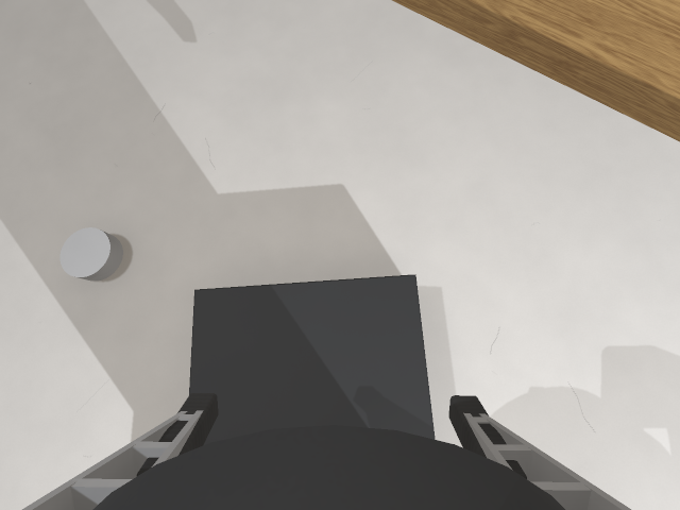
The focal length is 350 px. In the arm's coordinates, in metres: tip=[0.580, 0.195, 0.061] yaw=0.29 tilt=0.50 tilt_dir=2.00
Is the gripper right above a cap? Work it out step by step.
Cap: pixel (91, 254)
Going straight down, the gripper lands at: (345, 382)
Offset right in the image ~ -0.171 m
Offset up in the image ~ 0.076 m
Image right, in the arm's axes = (cos(yaw), sin(yaw)) = (cos(0.29), sin(0.29)) = (0.958, 0.286)
Image up, in the arm's axes = (-sin(yaw), cos(yaw)) = (-0.286, 0.958)
Move = offset right * image right + offset up * image up = -0.171 * (0.958, 0.286) + 0.076 * (-0.286, 0.958) = (-0.186, 0.024) m
New position = tip + move = (0.580, 0.195) + (-0.186, 0.024) = (0.394, 0.219) m
Distance to move = sqrt((-0.186)**2 + 0.024**2) = 0.188 m
Lined up (within 0.02 m)? 0.188 >= 0.02, so no
